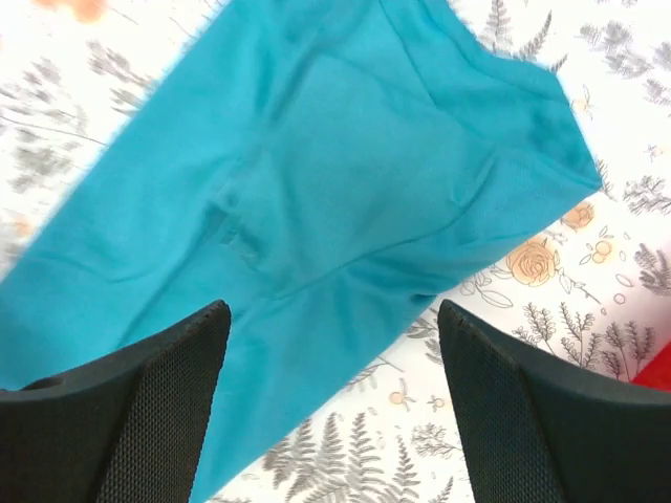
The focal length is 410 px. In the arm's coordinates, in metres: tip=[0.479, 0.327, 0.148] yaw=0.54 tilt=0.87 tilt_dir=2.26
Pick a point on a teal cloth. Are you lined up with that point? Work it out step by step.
Teal cloth: pixel (337, 157)
Spot straight below the gripper: (366, 283)
Error right in the picture ~ -0.019 m
Error up in the picture ~ 0.081 m
Picture right, in the arm's axes = (cos(yaw), sin(yaw)) = (cos(0.54), sin(0.54)) = (0.858, 0.514)
Picture up, in the arm's axes = (-sin(yaw), cos(yaw)) = (-0.514, 0.858)
Move = error right * picture right + error up * picture up = -0.019 * (0.858, 0.514) + 0.081 * (-0.514, 0.858) = (-0.058, 0.060) m
New position = tip + move = (0.479, 0.327) + (-0.058, 0.060) = (0.421, 0.387) m
Distance to move = sqrt((-0.058)**2 + 0.060**2) = 0.083 m
Lined up (within 0.02 m)? 0.083 >= 0.02, so no
